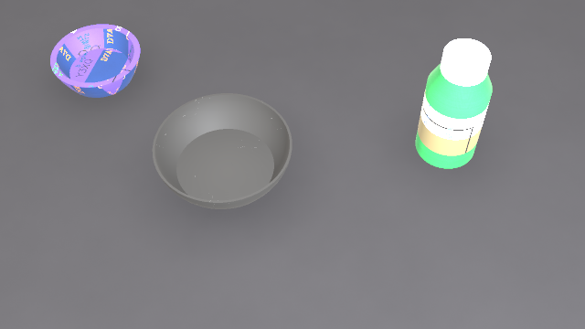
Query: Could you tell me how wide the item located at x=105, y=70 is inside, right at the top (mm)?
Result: 59 mm.
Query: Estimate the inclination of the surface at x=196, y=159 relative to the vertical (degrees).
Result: 90 degrees.
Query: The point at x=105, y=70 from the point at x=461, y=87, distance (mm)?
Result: 278 mm.
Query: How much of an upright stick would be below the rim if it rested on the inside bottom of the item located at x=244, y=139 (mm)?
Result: 24 mm.
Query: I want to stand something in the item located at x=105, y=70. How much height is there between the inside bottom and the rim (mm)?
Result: 16 mm.
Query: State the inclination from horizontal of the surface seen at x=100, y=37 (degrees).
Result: 69 degrees.
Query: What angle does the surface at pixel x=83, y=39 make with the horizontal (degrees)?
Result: 69 degrees.
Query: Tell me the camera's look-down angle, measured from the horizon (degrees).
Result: 53 degrees.
